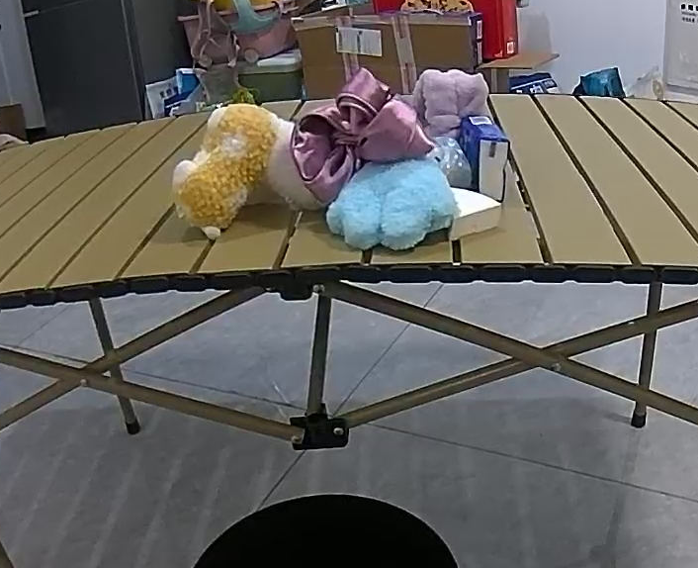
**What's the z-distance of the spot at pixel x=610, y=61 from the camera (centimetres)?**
223.3 centimetres

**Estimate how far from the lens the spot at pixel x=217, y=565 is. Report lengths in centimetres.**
57.0 centimetres

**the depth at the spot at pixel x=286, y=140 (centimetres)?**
55.7 centimetres

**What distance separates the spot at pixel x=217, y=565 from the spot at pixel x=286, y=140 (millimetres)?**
346 millimetres

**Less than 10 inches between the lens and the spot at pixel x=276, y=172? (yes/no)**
no

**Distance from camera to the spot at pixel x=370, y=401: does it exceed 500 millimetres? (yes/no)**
yes

